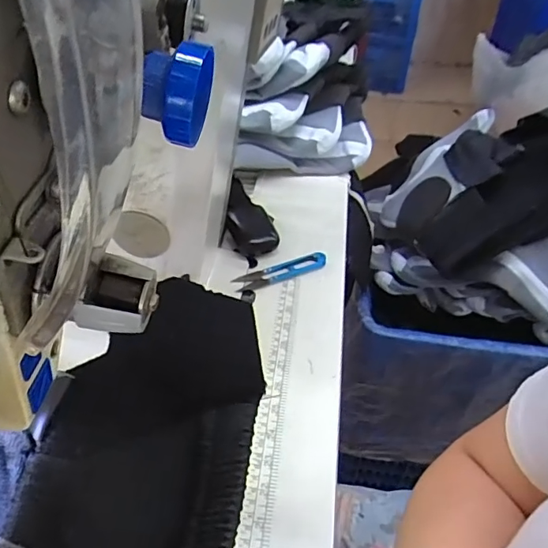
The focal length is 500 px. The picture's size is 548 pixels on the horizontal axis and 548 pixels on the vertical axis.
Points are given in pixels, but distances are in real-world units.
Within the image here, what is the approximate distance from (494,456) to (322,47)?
66.5 cm

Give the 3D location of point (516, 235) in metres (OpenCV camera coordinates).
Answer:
(0.356, -0.056, 0.739)

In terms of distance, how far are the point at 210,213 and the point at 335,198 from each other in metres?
0.20

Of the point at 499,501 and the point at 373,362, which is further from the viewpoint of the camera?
the point at 373,362

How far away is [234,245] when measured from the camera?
65.4cm

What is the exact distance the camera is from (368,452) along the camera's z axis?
1022 mm

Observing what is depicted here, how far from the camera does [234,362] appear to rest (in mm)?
256

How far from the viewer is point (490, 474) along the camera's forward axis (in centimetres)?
35.8

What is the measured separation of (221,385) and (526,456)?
22.2 centimetres

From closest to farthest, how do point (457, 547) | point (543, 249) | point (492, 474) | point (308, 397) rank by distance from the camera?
point (457, 547), point (492, 474), point (308, 397), point (543, 249)

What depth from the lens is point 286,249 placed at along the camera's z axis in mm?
647

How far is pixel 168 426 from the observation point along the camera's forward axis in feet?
0.84

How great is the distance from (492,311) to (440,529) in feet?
1.77

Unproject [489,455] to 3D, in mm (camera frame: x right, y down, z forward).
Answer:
(157, 133, 369)

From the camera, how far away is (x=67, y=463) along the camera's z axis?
0.23 metres

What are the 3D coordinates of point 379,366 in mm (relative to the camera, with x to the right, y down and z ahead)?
(180, 159, 862)

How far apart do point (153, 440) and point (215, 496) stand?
42mm

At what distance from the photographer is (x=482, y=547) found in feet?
1.04

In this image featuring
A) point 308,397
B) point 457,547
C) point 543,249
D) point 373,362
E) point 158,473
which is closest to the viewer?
point 158,473

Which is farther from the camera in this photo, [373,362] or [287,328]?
[373,362]

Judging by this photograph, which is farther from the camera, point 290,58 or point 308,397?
point 290,58

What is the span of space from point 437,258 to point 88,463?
0.57 metres

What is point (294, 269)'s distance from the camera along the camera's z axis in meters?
0.62
